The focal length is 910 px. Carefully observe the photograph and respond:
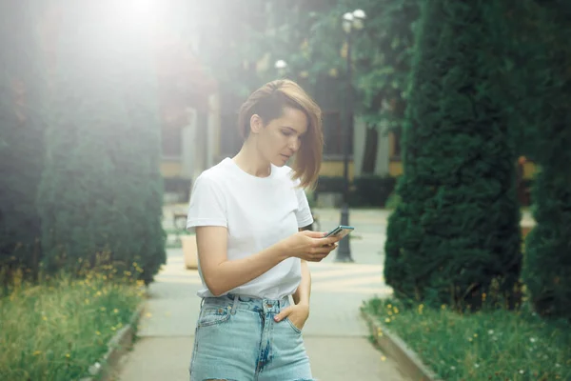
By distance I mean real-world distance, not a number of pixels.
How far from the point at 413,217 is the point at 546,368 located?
10.8ft

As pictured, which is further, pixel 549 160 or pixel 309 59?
pixel 309 59

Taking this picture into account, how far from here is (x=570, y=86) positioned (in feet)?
29.3

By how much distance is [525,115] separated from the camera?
9438mm

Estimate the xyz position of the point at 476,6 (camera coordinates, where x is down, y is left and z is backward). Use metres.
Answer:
(-1.94, -2.01, -9.56)

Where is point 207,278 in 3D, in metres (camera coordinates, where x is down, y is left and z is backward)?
(0.30, 0.26, -3.06)

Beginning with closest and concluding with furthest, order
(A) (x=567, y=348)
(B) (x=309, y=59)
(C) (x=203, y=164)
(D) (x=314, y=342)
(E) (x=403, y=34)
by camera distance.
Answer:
(A) (x=567, y=348) < (D) (x=314, y=342) < (E) (x=403, y=34) < (B) (x=309, y=59) < (C) (x=203, y=164)

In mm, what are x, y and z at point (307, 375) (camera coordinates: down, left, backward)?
(682, -82, -3342)

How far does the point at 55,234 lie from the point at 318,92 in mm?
35555

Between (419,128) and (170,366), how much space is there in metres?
3.86

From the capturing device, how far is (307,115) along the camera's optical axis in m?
3.24

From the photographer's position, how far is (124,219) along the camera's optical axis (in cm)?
1109

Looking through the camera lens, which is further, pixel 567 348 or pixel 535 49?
pixel 535 49

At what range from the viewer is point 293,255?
3018 mm

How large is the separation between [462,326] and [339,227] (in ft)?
18.2

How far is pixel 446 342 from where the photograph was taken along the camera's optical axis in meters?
7.45

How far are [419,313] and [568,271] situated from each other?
151 cm

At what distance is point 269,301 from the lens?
3.25 metres

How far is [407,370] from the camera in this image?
753 cm

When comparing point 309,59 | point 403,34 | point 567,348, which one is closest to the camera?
point 567,348

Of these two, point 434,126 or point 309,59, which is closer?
point 434,126

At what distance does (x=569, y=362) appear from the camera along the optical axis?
6734 mm

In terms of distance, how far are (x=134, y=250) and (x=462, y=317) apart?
427 centimetres
